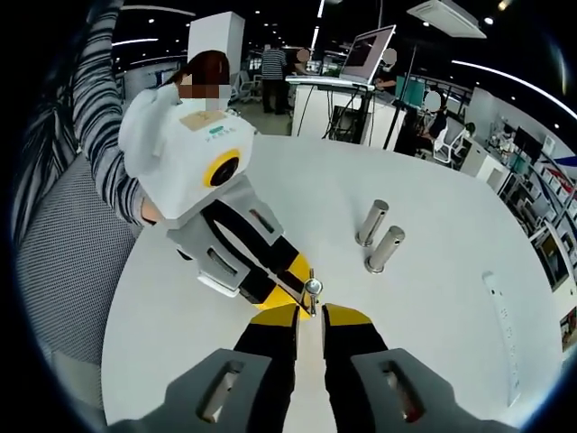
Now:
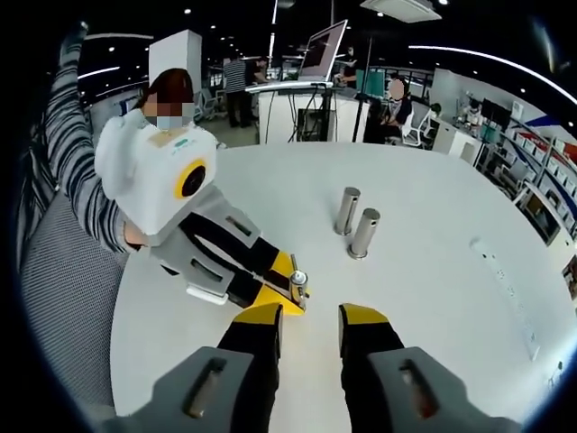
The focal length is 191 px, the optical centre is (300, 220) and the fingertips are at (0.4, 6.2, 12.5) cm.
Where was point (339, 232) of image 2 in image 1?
[360, 242]
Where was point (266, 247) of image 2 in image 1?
[286, 247]
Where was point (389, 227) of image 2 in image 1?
[410, 247]
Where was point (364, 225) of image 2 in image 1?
[387, 241]
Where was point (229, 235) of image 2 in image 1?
[251, 229]
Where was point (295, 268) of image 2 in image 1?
[311, 275]
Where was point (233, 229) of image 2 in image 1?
[256, 223]
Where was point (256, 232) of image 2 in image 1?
[279, 230]
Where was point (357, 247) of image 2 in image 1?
[375, 261]
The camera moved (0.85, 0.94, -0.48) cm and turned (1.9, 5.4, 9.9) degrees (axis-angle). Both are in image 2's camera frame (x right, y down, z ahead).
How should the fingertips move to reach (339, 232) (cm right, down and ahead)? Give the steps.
Match in image 1: (360, 242)
Lens distortion: small
Without the rotation = (360, 242) rotated by (-1.9, -5.4, -9.9) degrees = (344, 239)
Parallax in y = 239 - 232 = 7 px, too small to triangulate
Depth by eye ~ 25.7 cm
Right of the camera ~ 5.4 cm
Down from the camera ~ 1.6 cm
Offset = (right, down, depth) - fingertips = (5.4, 1.6, 25.7) - (0.4, 6.2, 12.5) = (5.0, -4.6, 13.2) cm
Between the fingers? no
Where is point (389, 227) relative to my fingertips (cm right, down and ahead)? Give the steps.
Match in image 1: (410, 247)
Lens distortion: too large to triangulate
Depth by eye ~ 27.3 cm
Right of the camera ~ 13.7 cm
Down from the camera ~ 1.1 cm
Offset = (right, down, depth) - fingertips = (13.7, 1.1, 27.3) - (0.4, 6.2, 12.5) = (13.3, -5.1, 14.8) cm
Between the fingers? no
